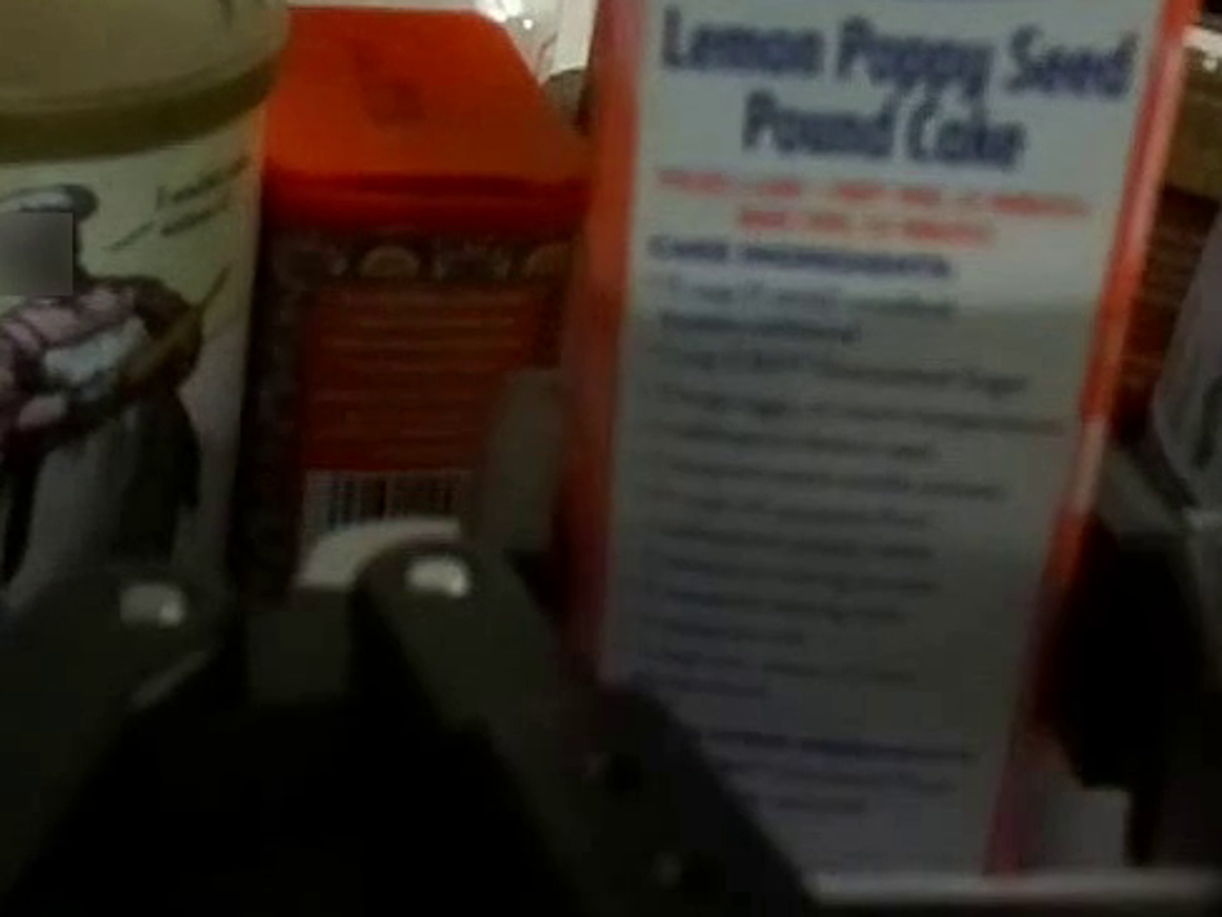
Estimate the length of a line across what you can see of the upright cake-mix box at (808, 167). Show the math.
Actual span ≈ 3.6 cm
Edge pixels: (591, 122), (1140, 237)
Apparent span = √((1140 - 591)² + (237 - 122)²) = 561 px
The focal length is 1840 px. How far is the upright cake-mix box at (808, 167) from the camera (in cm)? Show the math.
Depth = focal length · actual span / apparent span = 1840 · 3.6 / 561 = 11.8 cm
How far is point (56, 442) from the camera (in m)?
0.213
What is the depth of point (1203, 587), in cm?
13.0
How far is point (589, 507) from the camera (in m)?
0.134
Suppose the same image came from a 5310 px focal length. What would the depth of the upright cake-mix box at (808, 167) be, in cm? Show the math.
Depth = focal length · actual span / apparent span = 5310 · 3.6 / 561 = 34.1 cm
